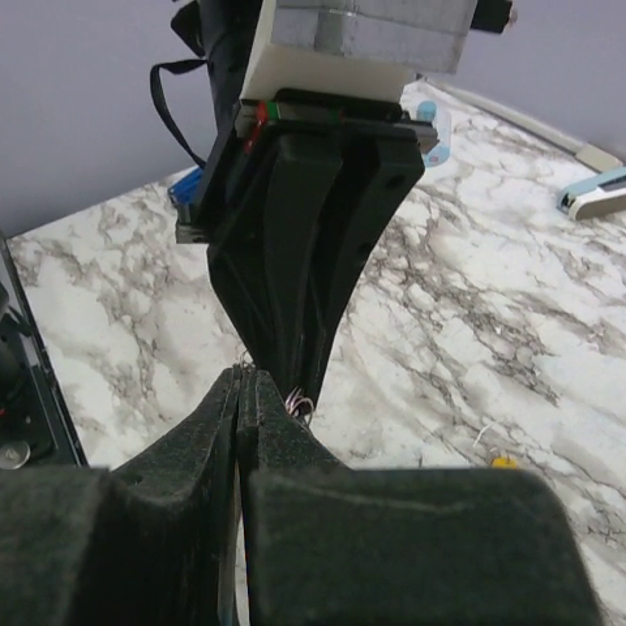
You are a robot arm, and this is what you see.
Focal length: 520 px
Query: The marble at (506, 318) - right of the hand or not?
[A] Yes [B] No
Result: [A]
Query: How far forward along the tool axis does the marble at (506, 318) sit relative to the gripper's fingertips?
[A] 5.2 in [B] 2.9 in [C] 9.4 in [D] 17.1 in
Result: [C]
